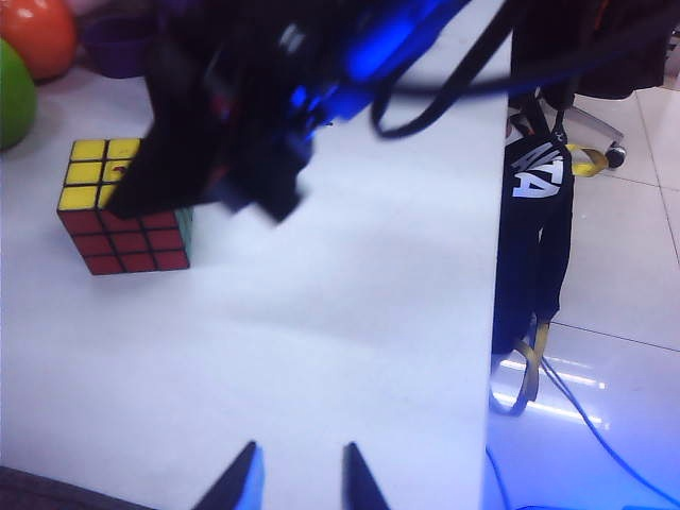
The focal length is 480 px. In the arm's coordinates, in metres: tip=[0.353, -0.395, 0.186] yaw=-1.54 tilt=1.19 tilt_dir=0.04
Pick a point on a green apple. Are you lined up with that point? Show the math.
Green apple: pixel (17, 89)
Spot straight below the gripper: below the picture
Offset right in the picture ≈ -0.220 m
Offset up in the picture ≈ 0.261 m
Picture right, in the arm's axes = (cos(yaw), sin(yaw)) = (cos(-1.54), sin(-1.54)) = (0.031, -1.000)
Picture up, in the arm's axes = (-sin(yaw), cos(yaw)) = (1.000, 0.031)
Move = offset right × picture right + offset up × picture up = -0.220 × (0.031, -1.000) + 0.261 × (1.000, 0.031) = (0.254, 0.228) m
Goal = tip + move = (0.353, -0.395) + (0.254, 0.228) = (0.607, -0.167) m
Length of the move = √(0.254² + 0.228²) = 0.341 m
Lined up (within 0.02 m)? 0.341 ≥ 0.02, so no
